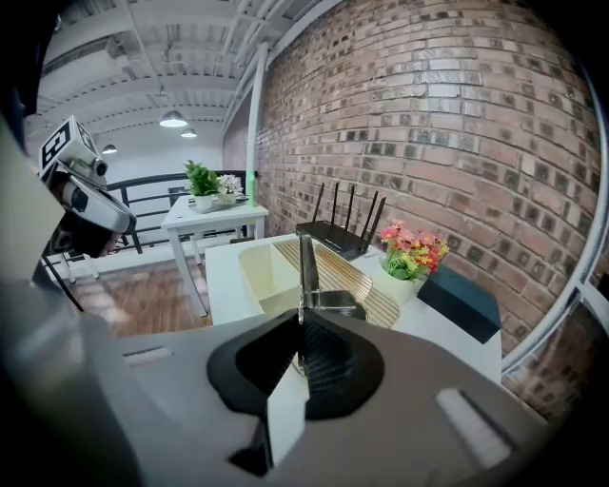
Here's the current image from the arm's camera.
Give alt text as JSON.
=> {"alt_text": "Fisheye view past a black gripper toward white tables with flowers, a plant and a black device with antennas beside a brick wall"}
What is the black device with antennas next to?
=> It is next to the brick wall, on the white table.
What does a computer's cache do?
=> It keeps frequently used data close at hand so it can be accessed faster.
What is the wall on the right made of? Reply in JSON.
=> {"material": "brick"}
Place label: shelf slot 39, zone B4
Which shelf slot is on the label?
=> Slot 39
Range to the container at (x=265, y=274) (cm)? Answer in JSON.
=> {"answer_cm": 26.0}
